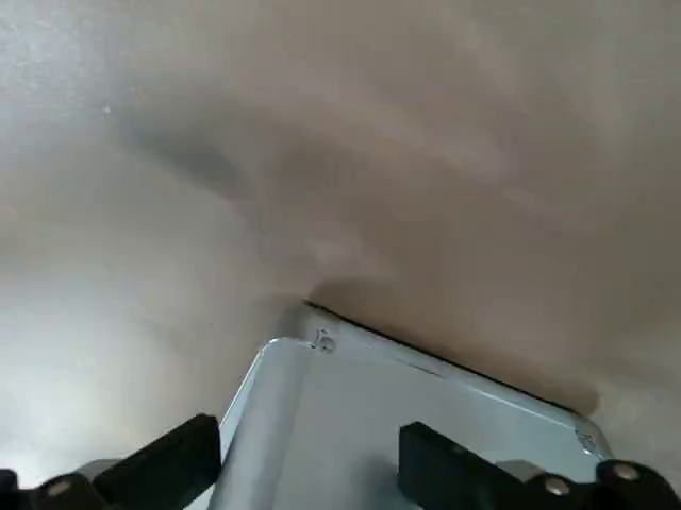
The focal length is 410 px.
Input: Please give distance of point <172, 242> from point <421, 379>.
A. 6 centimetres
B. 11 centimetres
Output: B
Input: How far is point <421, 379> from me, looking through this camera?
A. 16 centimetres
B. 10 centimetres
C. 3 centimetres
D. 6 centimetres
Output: A
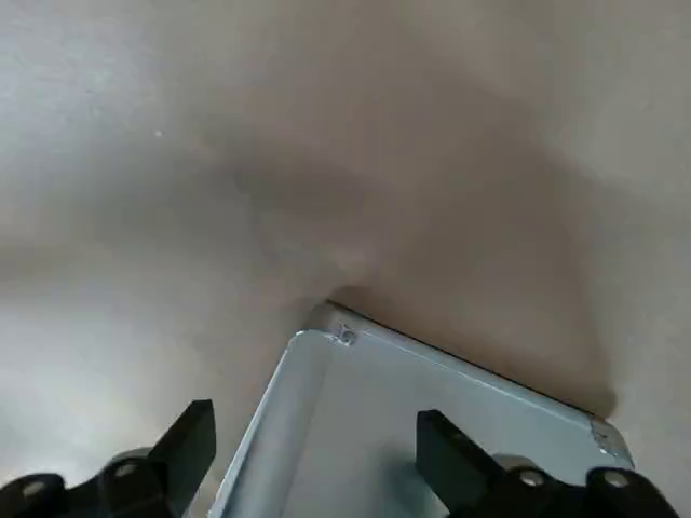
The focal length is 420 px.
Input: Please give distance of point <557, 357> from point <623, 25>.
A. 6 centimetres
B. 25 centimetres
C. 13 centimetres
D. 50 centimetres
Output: C
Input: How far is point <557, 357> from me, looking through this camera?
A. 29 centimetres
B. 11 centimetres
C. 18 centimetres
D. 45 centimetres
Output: C
